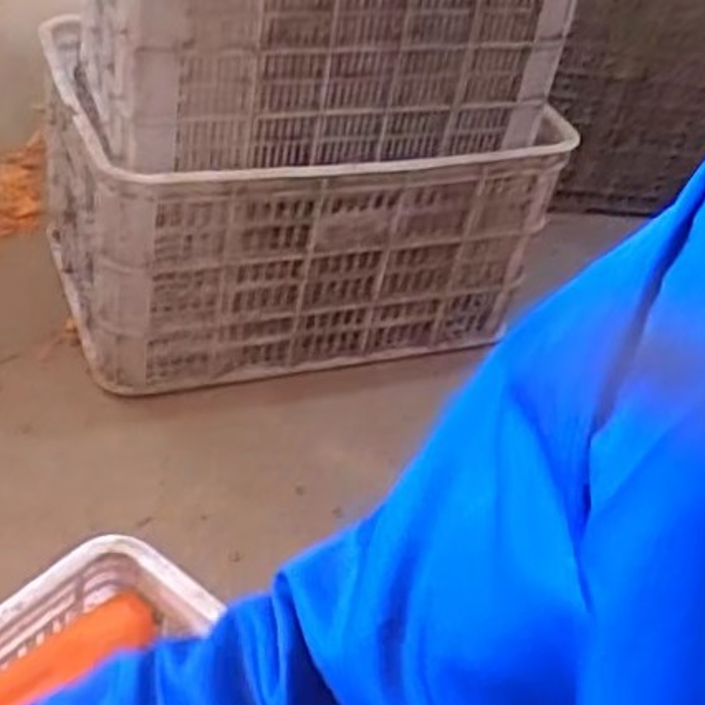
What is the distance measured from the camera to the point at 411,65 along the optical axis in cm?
109.5

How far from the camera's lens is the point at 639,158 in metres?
1.722

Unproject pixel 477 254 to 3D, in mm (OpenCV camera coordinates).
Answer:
(160, -128, 1319)

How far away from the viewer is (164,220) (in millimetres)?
1071

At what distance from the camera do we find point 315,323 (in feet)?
4.257

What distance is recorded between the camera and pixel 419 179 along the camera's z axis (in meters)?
1.179

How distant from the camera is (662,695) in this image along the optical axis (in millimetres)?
228

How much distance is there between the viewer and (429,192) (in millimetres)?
1204

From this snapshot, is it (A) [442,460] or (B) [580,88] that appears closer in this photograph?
(A) [442,460]

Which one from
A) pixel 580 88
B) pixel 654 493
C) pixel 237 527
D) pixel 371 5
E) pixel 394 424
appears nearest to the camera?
pixel 654 493

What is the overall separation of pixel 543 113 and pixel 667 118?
0.560 meters

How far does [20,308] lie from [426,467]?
112.2 cm

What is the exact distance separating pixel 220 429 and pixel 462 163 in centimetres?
43.4

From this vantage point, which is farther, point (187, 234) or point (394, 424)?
point (394, 424)

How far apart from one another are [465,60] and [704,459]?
95.6 cm

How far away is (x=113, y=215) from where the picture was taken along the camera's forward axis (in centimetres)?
109.0

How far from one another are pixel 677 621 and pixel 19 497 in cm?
99.2

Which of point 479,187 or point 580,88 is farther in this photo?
point 580,88

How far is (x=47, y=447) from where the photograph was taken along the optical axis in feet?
3.769

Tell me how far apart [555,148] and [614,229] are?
0.582 metres

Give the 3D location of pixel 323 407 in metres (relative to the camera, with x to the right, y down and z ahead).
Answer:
(-0.039, 0.072, 1.307)

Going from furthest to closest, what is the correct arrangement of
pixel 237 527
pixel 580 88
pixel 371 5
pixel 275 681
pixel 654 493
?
pixel 580 88, pixel 237 527, pixel 371 5, pixel 275 681, pixel 654 493

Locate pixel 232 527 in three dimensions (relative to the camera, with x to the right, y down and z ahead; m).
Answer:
(-0.140, 0.204, 1.163)
